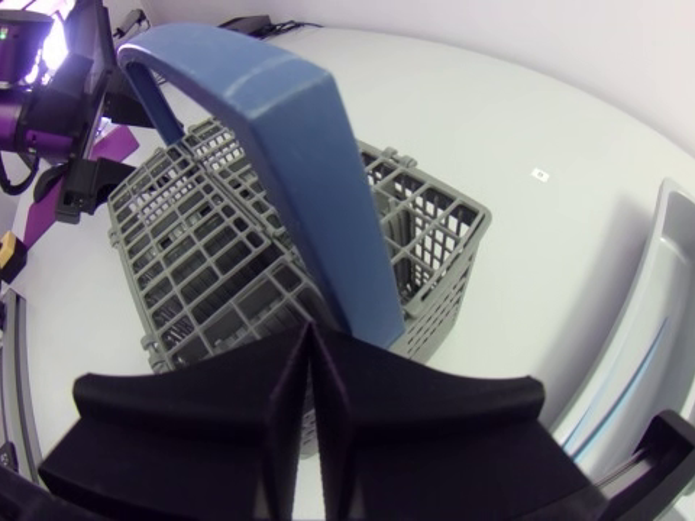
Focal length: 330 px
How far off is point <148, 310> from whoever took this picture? roughly 124 mm
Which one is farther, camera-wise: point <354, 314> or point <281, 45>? point <281, 45>
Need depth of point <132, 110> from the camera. roughly 238 mm
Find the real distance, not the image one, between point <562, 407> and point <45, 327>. roughly 568 mm
